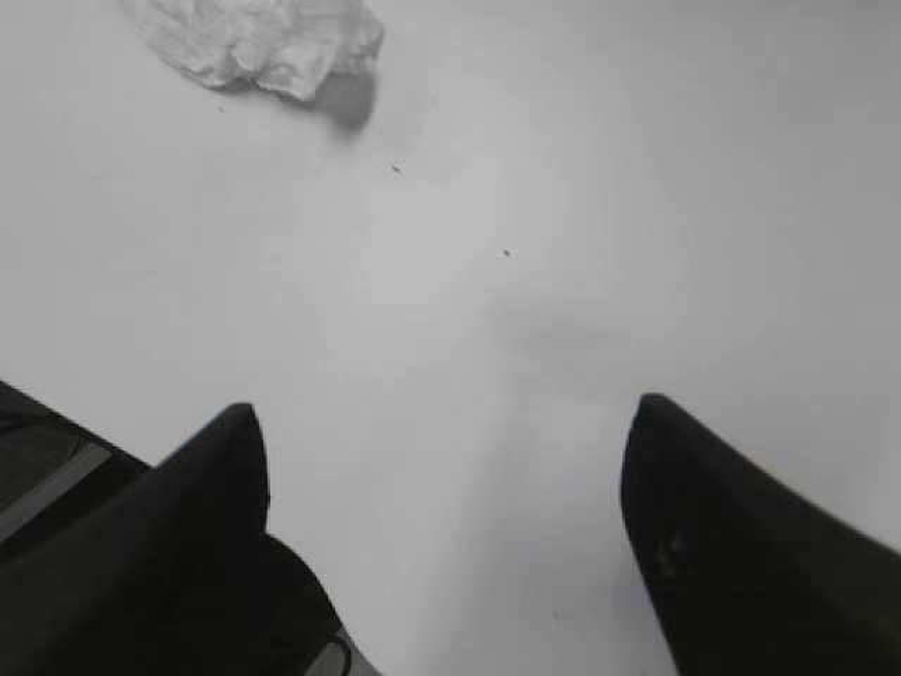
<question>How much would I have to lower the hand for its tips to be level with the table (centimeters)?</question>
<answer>13</answer>
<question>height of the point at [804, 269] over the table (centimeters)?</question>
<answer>0</answer>
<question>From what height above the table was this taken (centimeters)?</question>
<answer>25</answer>
